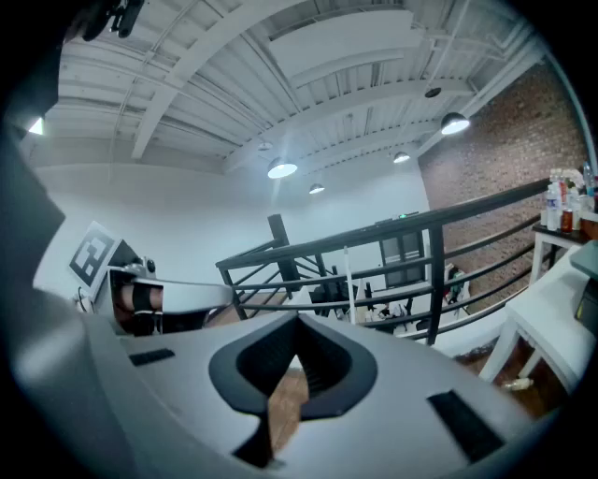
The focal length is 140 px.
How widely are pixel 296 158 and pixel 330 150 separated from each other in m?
1.11

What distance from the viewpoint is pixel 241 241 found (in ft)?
11.31

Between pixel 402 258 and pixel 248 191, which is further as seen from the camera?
pixel 402 258

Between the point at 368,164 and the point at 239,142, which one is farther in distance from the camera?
the point at 368,164

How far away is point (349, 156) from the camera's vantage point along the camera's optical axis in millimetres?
5232

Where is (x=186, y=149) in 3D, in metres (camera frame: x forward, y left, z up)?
(2.111, 2.233, 1.743)

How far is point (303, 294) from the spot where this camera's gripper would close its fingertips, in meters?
2.24

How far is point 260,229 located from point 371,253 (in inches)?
189.75

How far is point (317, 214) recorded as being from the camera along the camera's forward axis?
633.5cm

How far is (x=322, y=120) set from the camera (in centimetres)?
217.2

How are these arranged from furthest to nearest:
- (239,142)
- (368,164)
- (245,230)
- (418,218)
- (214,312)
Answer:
(368,164) > (245,230) > (239,142) > (214,312) > (418,218)

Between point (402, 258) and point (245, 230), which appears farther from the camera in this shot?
point (402, 258)

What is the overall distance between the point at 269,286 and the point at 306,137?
3.61m

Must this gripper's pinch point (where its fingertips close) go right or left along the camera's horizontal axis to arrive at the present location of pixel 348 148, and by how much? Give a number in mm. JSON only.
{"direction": "right", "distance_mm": 1577}

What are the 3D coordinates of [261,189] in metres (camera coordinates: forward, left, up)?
(4.504, 1.243, 1.574)

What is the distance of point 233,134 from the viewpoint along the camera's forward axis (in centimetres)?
233.3

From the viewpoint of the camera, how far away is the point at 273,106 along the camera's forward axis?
6.282 ft

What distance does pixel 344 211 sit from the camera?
234.75 inches

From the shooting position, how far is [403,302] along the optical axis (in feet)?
14.02

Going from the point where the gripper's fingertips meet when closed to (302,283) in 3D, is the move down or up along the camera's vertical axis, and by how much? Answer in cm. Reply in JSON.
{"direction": "down", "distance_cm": 24.8}

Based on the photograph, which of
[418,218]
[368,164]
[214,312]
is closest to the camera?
[418,218]

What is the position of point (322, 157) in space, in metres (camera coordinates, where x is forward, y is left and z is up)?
(4.158, -0.782, 2.533)

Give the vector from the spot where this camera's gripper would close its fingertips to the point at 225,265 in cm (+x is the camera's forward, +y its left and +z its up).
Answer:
(97.5, 59.4, -18.3)

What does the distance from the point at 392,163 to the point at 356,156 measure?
159.2 cm

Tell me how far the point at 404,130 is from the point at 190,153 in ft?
18.96

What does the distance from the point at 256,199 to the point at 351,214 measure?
398.7cm

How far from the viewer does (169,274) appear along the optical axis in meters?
1.78
